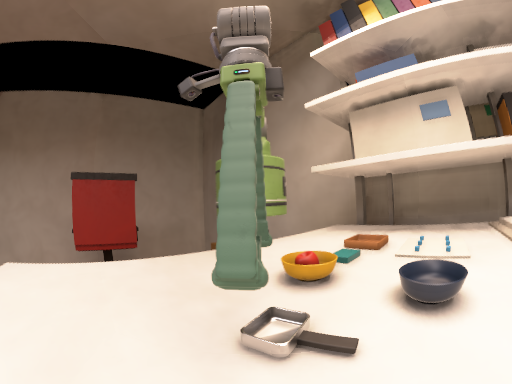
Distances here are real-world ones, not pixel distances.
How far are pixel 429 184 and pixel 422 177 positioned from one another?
0.068 meters

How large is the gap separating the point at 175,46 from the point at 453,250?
2.701 meters

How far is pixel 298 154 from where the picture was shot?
1880 mm

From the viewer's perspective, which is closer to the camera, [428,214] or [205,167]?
[428,214]

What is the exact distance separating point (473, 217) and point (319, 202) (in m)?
1.232

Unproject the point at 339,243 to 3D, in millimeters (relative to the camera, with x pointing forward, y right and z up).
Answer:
(718, 313, -193)

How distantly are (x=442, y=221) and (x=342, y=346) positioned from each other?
1335mm

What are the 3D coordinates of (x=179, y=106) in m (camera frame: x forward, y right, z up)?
(3.230, -1.331, 1.488)

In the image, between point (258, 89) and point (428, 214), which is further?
point (428, 214)

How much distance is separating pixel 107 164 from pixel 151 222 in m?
1.104

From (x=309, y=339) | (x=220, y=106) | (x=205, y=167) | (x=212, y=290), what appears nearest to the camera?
(x=309, y=339)

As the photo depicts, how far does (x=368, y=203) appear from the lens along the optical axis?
1.358 metres

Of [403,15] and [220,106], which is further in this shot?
[220,106]

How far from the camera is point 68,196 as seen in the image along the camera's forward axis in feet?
6.699

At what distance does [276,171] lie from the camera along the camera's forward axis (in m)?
0.896

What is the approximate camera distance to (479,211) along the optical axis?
0.718 meters

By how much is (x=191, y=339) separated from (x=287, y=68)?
236.0 centimetres

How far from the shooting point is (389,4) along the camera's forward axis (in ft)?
2.100

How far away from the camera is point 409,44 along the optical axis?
0.738 metres

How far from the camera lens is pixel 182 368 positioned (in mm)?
143

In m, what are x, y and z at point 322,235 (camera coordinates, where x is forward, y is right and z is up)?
(0.932, 0.315, -0.206)

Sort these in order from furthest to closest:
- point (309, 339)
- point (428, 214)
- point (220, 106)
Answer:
point (220, 106) > point (428, 214) > point (309, 339)

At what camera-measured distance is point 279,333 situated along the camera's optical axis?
209mm
